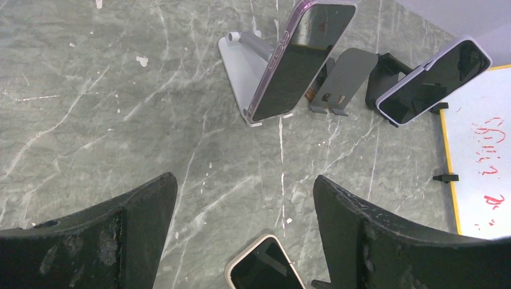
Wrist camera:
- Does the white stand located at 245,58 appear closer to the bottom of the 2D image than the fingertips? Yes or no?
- No.
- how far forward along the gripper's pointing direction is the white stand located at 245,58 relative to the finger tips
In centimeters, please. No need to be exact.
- Roughly 22cm.
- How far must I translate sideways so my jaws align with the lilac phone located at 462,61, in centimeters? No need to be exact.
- Roughly 30cm to the right for the lilac phone located at 462,61.
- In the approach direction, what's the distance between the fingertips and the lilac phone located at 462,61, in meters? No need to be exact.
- About 0.25m, forward only.
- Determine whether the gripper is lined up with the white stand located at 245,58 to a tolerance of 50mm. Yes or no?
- no
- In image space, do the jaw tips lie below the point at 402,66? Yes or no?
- Yes.
